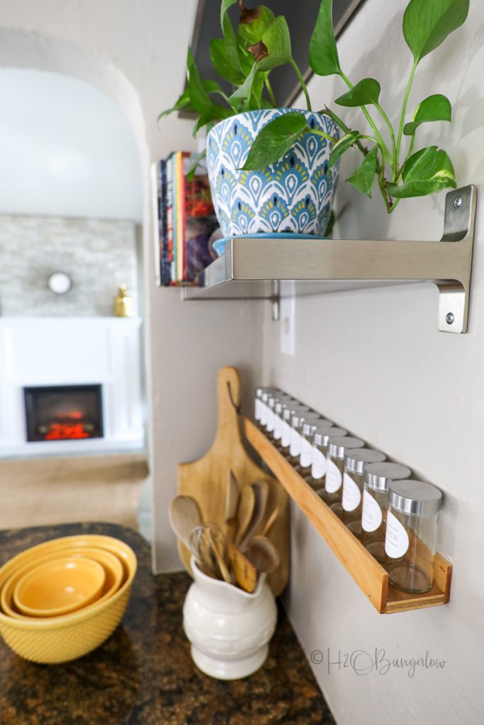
Depth to the black fireplace insert, please. Give it in inches. Answer in JSON.
=> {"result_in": 136.3}
Depth to the small yellow bowl at (59,587), please. Give it in inches. Answer in JSON.
=> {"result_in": 36.5}
Depth to the spot at (29,344), please. Give it in inches. Answer in JSON.
=> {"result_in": 128.6}
Depth to the blue and white patterned planter, please. Give it in inches. Answer in JSON.
=> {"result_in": 20.3}
Depth to the white ceramic pitcher, please. Give it in inches. Answer in JSON.
=> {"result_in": 31.8}
Depth to the glass spice jar at (412,534), please. Give it in inches. Answer in JSON.
=> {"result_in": 20.9}
Judging from the image, how far is the white ceramic pitcher at (228,625) from the blue and white patterned planter at (276,183)? Give it in inches. Answer in JSON.
=> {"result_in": 26.4}
How far from the camera would you say the spot at (448,16) is? Give it in inches. Answer in JSON.
=> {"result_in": 17.2}
